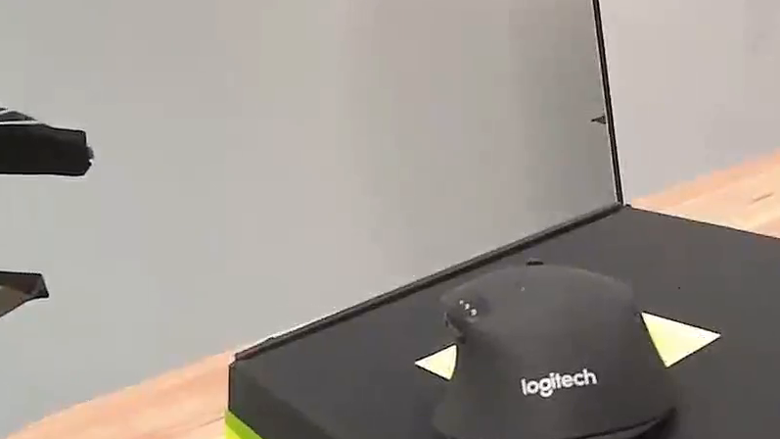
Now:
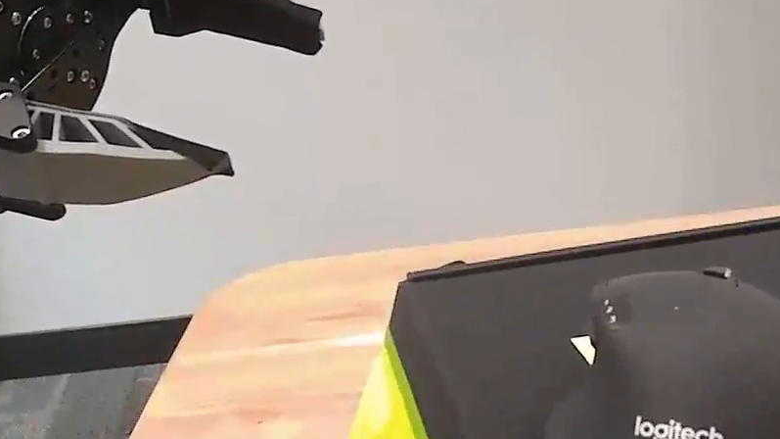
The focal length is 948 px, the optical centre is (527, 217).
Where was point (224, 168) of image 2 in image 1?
[40, 290]
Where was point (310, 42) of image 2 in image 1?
[77, 163]
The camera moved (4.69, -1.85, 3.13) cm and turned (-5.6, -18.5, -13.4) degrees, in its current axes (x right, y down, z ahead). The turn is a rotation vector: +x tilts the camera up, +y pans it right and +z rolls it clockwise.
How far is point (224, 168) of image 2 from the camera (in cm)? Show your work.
Match in image 1: (40, 290)
Lens distortion: too large to triangulate
Depth by eye ≈ 32.3 cm
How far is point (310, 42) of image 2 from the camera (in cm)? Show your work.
Match in image 1: (77, 163)
Lens distortion: too large to triangulate
Depth by eye ≈ 39.5 cm
